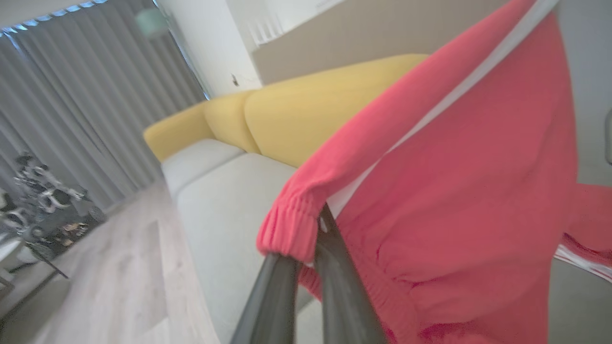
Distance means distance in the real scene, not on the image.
* **Distance (the spot at 276,66, the spot at 230,184):** 0.82 m
* **the spot at 79,134 depth estimate:** 2.59 m
* **depth reading for the spot at 125,25:** 2.61 m
* **depth margin the spot at 276,66 over the spot at 202,261:** 0.71 m
* **closer one (the spot at 188,179, the spot at 230,184):** the spot at 230,184
* **the spot at 261,25 camera distance:** 1.56 m
